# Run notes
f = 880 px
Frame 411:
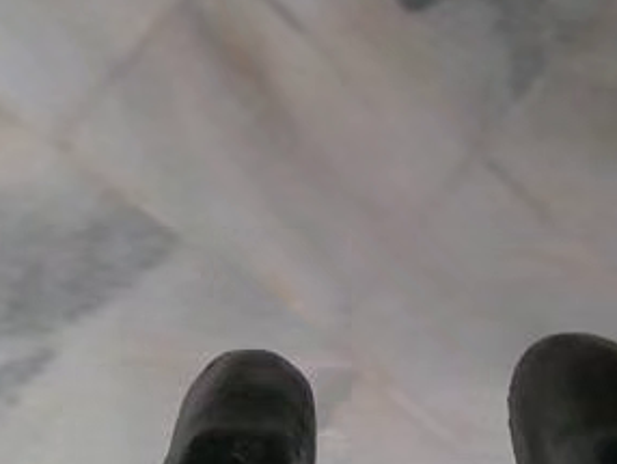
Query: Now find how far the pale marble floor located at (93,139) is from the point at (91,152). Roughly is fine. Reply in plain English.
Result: That's roughly 11 millimetres.
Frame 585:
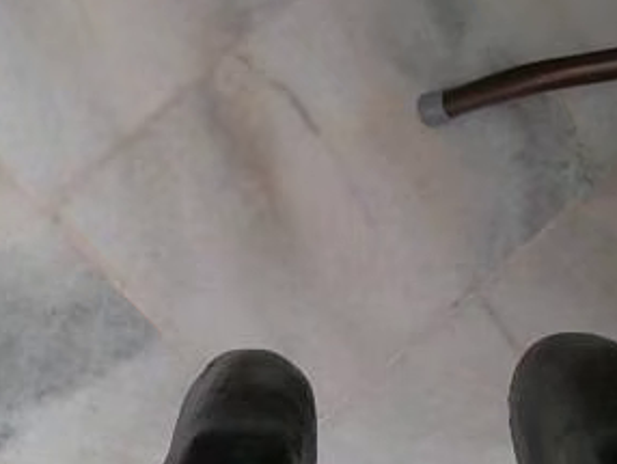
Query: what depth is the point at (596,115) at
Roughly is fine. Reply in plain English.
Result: 684 millimetres, roughly.
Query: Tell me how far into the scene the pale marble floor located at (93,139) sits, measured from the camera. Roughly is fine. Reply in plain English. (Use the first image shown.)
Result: 734 millimetres, roughly.
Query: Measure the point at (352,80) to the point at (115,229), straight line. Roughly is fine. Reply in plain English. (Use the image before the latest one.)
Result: My estimate is 221 millimetres.
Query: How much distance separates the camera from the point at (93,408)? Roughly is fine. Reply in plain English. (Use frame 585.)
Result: 666 millimetres.
